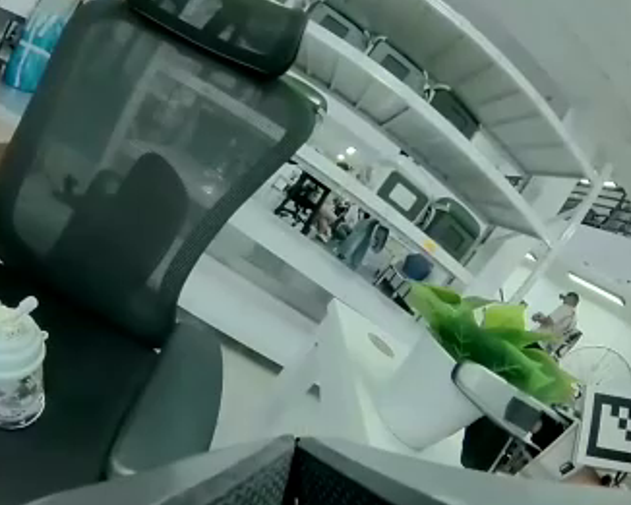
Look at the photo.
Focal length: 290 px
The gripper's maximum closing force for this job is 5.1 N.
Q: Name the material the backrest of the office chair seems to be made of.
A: Dark mesh fabric
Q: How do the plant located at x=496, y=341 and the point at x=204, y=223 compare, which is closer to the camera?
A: the plant located at x=496, y=341
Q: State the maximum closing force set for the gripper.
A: The maximum closing force is 5.1 N.
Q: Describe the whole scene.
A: The view is tilted and shows an indoor workspace with a dark office chair on the left and a cup with a pale lid resting on its seat. White shelves holding several dark cases rise behind it, and a leafy green plant sits in a white pot on the right near a black-and-white square marker. In the background, a person is seated and more furniture and clutter can be seen.
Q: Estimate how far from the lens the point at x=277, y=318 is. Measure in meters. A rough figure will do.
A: 1.69 m
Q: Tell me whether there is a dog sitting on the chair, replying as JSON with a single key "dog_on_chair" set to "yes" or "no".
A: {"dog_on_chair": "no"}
